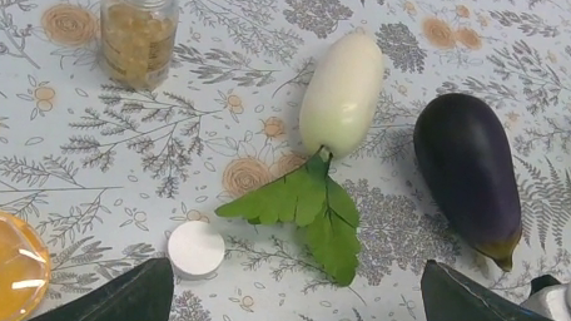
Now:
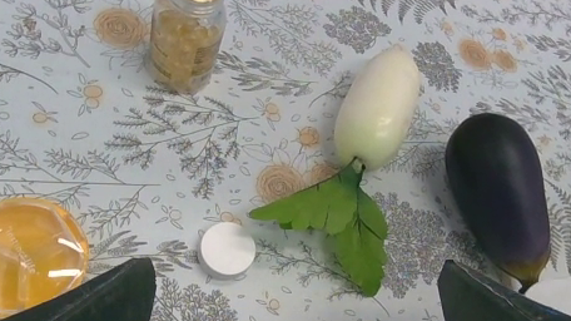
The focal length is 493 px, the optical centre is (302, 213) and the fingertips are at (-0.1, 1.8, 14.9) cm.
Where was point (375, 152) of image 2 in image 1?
[342, 139]
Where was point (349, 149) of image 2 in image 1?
[316, 138]
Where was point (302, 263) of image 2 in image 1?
[274, 258]
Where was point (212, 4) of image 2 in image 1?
out of view
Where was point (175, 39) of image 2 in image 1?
[127, 34]
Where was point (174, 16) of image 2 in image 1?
[125, 11]
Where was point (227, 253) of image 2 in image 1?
[196, 252]
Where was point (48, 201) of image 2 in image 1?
[3, 211]
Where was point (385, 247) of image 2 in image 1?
[357, 235]
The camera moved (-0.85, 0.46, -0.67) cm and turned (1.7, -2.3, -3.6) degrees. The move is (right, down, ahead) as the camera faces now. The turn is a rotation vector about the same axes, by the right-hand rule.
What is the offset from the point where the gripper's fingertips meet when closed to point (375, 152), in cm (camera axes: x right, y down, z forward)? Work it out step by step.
Same point in image 1: (342, 139)
Lens distortion: small
With the camera's turn undone = (342, 139) rotated by (-1.7, 2.3, 3.6) degrees = (366, 157)
Shift in x = 366 − 375 = -9 px, too small to triangulate
Estimated depth ≈ 37.9 cm
Right of the camera = (x − centre x) × depth ÷ focal length = (375 − 302) × 37.9 ÷ 493 = 5.6 cm
Down from the camera = (y − centre y) × depth ÷ focal length = (152 − 213) × 37.9 ÷ 493 = -4.7 cm
Offset = (right, down, depth) − fingertips = (5.6, -4.7, 37.9) − (-0.1, 1.8, 14.9) = (5.7, -6.5, 23.0) cm
Between the fingers? no
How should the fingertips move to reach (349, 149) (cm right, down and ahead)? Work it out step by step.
Same point in image 1: (316, 138)
Lens distortion: small
With the camera's turn undone = (316, 138) rotated by (-1.7, 2.3, 3.6) degrees = (340, 154)
Shift in x = 340 − 349 = -9 px, too small to triangulate
Estimated depth ≈ 38.1 cm
Right of the camera = (x − centre x) × depth ÷ focal length = (349 − 302) × 38.1 ÷ 493 = 3.6 cm
Down from the camera = (y − centre y) × depth ÷ focal length = (149 − 213) × 38.1 ÷ 493 = -4.9 cm
Offset = (right, down, depth) − fingertips = (3.6, -4.9, 38.1) − (-0.1, 1.8, 14.9) = (3.7, -6.7, 23.2) cm
Between the fingers? no
